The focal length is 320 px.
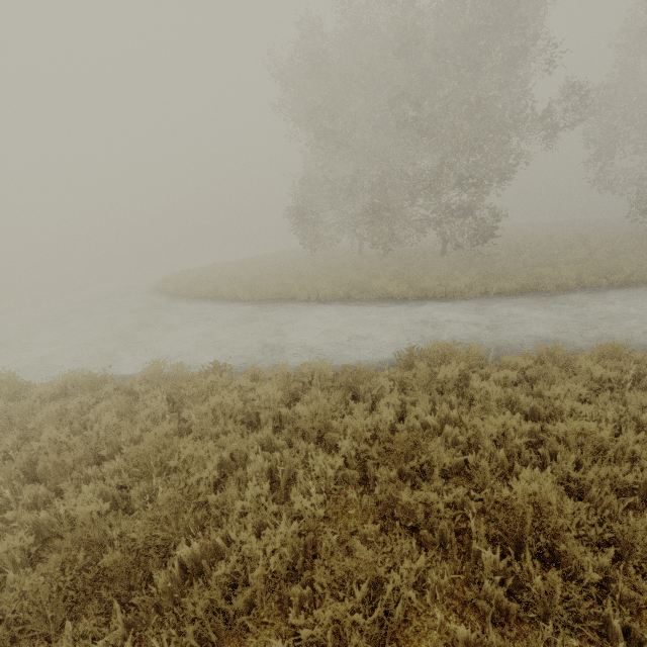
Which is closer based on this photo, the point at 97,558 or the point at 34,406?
the point at 97,558

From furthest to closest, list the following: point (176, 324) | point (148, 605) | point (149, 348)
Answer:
point (176, 324), point (149, 348), point (148, 605)

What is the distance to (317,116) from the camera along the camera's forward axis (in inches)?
758

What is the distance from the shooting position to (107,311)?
17234 mm

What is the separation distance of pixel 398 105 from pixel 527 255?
10.6 m

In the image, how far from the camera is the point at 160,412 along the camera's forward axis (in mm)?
5773

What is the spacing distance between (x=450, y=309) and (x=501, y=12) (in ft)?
44.4

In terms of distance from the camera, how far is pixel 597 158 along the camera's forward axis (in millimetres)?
22609

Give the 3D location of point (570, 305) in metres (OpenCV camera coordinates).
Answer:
(8.34, -0.60, 10.91)

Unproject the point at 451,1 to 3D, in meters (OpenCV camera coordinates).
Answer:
(6.52, -16.42, 16.50)

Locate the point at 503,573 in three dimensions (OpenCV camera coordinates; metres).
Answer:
(1.62, 2.25, 2.91)

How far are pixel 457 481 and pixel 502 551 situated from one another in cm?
103

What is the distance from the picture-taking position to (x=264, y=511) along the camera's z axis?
11.9ft

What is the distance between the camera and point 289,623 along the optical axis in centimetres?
279

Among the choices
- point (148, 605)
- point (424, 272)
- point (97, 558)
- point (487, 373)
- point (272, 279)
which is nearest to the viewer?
point (148, 605)

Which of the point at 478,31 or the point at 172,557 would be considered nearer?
the point at 172,557

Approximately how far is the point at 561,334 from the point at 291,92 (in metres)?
23.3

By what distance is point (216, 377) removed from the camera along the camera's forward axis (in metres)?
6.84

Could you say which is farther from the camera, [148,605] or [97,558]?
[97,558]

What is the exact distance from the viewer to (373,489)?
4.14 m

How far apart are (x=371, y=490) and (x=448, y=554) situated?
112 cm
